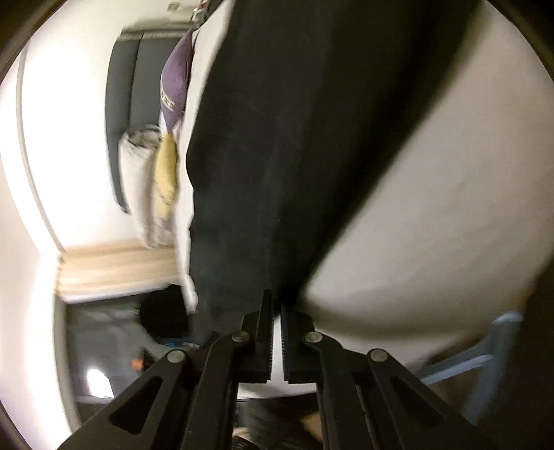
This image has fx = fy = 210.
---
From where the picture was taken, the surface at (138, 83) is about 1.44 m away.
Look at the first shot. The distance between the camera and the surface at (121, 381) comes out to 1.61 m.
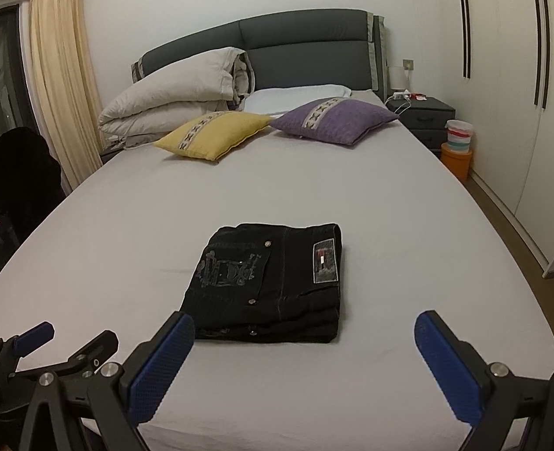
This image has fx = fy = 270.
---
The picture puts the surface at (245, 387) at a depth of 0.35 m.
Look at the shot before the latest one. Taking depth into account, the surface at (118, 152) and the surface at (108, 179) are 0.39 m apart.
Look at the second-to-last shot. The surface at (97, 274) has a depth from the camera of 1.95 m.
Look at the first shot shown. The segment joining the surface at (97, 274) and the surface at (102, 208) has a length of 0.88 m.
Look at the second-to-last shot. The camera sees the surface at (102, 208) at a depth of 2.14 m.
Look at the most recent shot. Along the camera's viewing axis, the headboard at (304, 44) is 2.03 m out.
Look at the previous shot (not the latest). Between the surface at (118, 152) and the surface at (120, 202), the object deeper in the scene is the surface at (120, 202).
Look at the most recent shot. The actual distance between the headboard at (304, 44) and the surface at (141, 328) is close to 2.48 m.
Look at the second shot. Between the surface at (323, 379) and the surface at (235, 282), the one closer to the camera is the surface at (323, 379).
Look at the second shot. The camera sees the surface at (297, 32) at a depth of 1.96 m.
